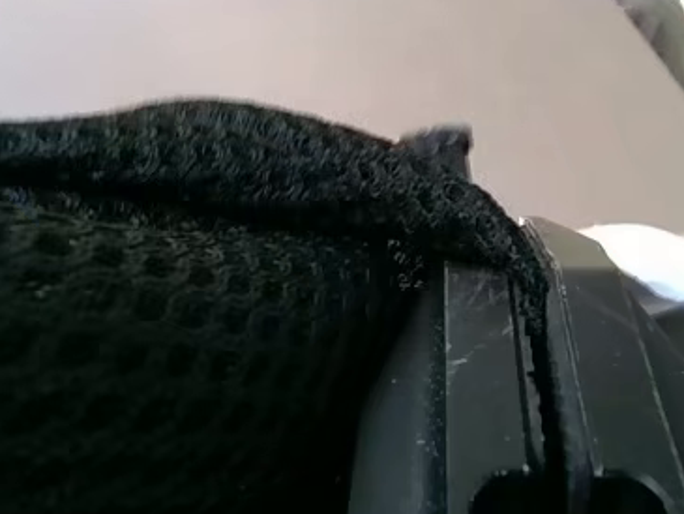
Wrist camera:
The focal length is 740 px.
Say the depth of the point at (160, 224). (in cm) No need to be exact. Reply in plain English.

The depth is 7 centimeters.

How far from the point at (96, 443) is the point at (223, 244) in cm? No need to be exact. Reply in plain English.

Looks like 2 centimeters.

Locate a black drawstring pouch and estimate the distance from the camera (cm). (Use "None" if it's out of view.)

(109, 349), 7 centimeters

